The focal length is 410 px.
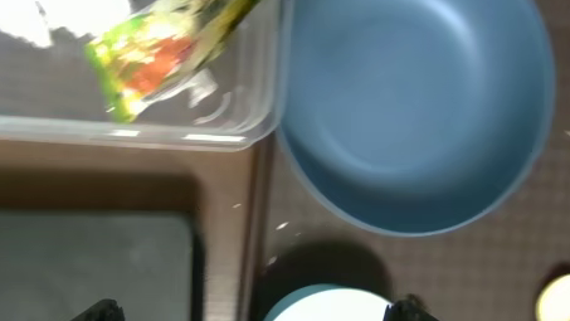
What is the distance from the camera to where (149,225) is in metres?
0.29

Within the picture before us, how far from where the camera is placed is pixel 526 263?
362 millimetres

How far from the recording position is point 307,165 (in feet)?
0.96

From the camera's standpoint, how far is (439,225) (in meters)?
0.29

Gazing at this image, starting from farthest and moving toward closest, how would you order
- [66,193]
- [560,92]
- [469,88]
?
[560,92] > [469,88] > [66,193]

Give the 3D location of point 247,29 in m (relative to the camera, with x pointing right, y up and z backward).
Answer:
(-0.028, 0.095, -0.299)

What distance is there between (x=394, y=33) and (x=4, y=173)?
0.995 feet

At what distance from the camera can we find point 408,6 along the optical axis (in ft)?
1.06

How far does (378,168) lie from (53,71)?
9.73 inches

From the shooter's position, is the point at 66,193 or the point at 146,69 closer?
the point at 146,69

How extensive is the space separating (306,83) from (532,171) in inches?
8.32

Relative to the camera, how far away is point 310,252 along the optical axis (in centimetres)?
31.8

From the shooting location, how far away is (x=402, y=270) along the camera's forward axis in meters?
0.34

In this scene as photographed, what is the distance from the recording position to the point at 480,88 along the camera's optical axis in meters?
0.33

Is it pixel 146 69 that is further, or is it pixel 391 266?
pixel 391 266

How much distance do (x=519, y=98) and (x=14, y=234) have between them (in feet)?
1.23

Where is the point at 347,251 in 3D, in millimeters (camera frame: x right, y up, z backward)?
(49, -72, -325)

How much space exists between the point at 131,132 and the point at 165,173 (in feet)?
0.12

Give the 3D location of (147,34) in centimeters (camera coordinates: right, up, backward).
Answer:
(-8.4, 7.7, -24.8)

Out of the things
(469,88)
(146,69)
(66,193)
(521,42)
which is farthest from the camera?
(469,88)

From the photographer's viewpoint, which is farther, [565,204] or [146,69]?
[565,204]

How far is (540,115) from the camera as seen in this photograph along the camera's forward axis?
0.30m

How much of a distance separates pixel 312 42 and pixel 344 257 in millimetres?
166
